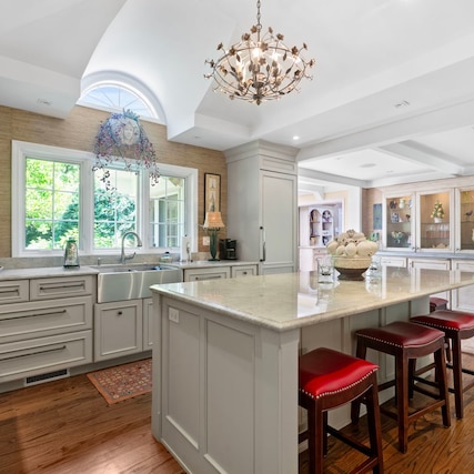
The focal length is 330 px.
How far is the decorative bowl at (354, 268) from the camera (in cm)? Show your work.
Endpoints: (333, 261), (370, 263)
Actual size ≈ 26.7 cm
Size in the image = √((370 - 333)² + (263 - 261)²) = 37 px
Depth = focal length × actual size / size in the image = 330 × 26.7 / 37 = 238.1 cm
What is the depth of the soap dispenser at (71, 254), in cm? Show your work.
Endpoints: (71, 238), (70, 268)
Actual size ≈ 29.2 cm
Size in the image = √((71 - 70)² + (268 - 238)²) = 30 px
Depth = focal length × actual size / size in the image = 330 × 29.2 / 30 = 321.2 cm
